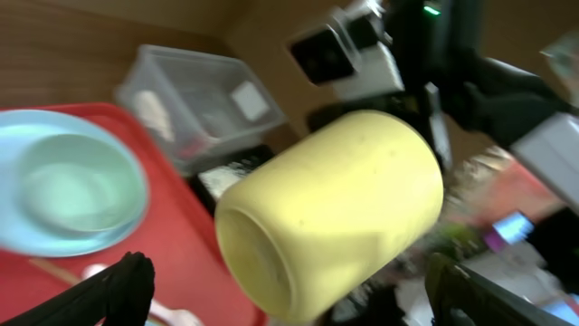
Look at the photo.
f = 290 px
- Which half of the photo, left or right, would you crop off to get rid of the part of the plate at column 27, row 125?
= left
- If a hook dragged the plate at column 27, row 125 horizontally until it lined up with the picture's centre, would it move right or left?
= right
